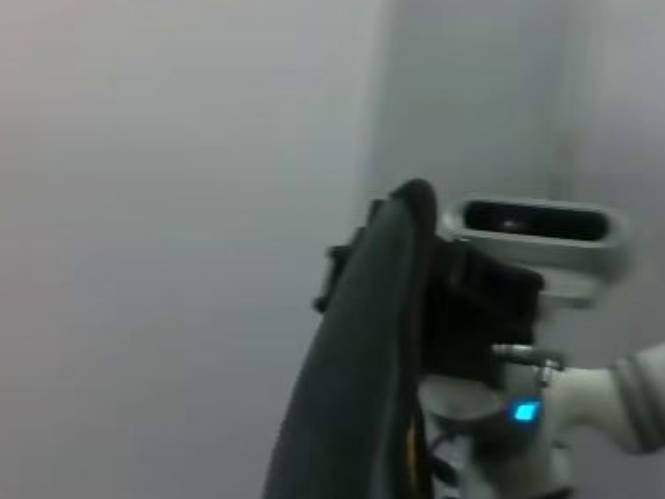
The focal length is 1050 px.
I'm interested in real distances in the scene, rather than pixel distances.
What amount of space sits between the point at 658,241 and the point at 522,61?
0.216 meters

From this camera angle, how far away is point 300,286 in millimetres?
906

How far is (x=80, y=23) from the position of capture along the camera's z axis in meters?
0.870

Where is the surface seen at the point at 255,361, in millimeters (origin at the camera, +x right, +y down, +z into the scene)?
(-66, 96, 910)

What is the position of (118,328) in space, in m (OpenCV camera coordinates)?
(-0.179, 0.067, 0.898)

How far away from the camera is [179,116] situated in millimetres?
882

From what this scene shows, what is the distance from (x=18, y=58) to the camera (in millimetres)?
870

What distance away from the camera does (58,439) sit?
0.907 meters

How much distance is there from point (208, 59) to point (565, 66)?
0.307 metres

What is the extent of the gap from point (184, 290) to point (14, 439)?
0.189m

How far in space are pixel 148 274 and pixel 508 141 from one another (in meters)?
0.330

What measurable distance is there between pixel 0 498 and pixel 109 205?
0.266 meters

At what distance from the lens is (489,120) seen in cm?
91.6

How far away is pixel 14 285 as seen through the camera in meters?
0.889

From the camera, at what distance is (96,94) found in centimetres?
87.6

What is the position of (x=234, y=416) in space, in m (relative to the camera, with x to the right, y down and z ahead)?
(-0.085, 0.145, 0.915)

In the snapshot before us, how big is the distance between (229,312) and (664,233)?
1.338 feet

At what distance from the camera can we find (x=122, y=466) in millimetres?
913
